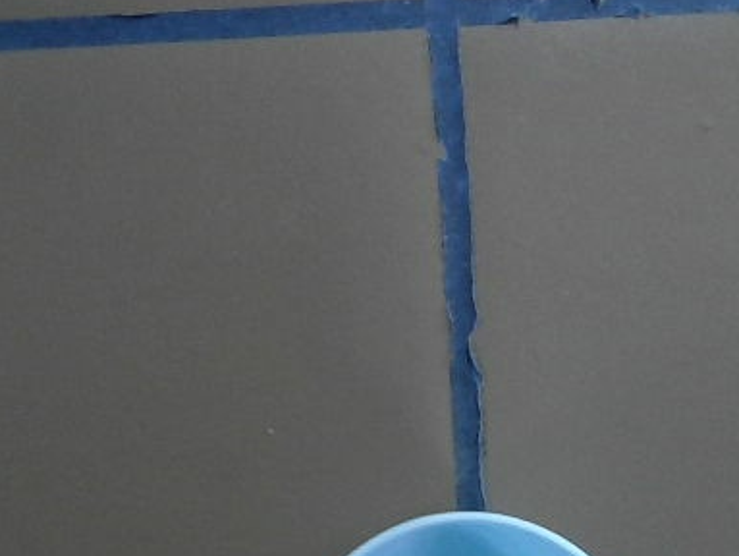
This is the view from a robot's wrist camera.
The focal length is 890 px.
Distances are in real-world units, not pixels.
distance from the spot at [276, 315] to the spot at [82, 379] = 0.061 meters
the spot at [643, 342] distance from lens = 0.267 meters
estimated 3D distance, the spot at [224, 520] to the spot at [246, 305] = 0.064 meters
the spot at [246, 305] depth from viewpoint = 0.269 meters
